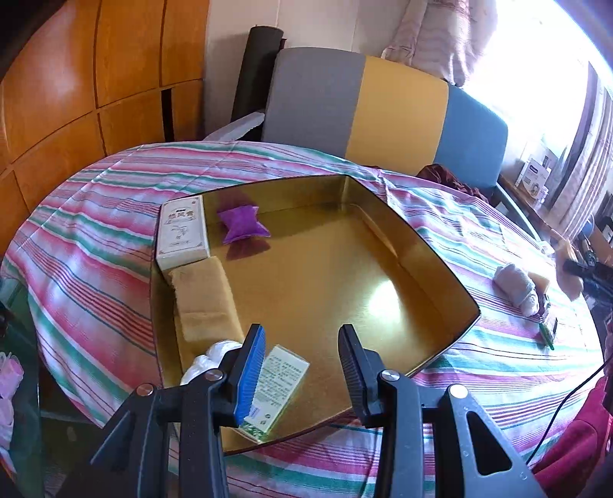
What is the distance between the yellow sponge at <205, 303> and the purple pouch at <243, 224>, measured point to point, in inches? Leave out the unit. 5.3
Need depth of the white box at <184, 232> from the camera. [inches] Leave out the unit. 8.6
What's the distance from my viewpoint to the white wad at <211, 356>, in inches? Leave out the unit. 6.2
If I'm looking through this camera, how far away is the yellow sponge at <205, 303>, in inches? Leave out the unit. 6.5
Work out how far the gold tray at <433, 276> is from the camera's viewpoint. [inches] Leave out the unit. 9.5
